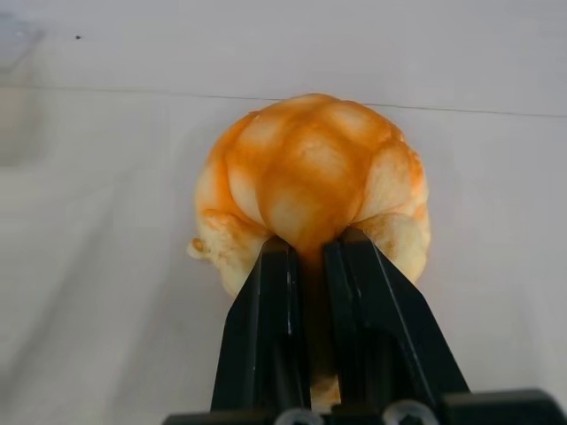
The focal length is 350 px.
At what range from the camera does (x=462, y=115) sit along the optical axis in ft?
0.513

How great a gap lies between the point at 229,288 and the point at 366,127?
0.057 m

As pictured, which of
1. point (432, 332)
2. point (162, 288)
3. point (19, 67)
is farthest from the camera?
point (19, 67)

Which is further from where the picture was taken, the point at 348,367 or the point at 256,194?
the point at 256,194

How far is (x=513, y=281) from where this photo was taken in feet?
0.368

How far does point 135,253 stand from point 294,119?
0.075 metres

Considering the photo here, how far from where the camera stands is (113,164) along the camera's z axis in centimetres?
14.2

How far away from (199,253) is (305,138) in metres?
0.058

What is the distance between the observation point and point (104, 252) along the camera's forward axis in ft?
0.406

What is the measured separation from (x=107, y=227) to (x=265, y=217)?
74 mm

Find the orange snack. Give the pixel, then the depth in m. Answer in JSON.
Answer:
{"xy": [310, 176], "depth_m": 0.080}

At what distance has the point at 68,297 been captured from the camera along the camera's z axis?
4.59 inches

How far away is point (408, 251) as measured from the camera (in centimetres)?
9.5

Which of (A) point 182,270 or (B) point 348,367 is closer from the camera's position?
(B) point 348,367

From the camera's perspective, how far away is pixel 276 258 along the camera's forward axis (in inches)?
2.99

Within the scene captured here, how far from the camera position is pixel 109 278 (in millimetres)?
119

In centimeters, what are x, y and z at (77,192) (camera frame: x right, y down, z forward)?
(-8.0, -0.8, 13.6)

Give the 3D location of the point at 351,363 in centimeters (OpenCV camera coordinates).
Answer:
(1.3, 2.7, 6.2)
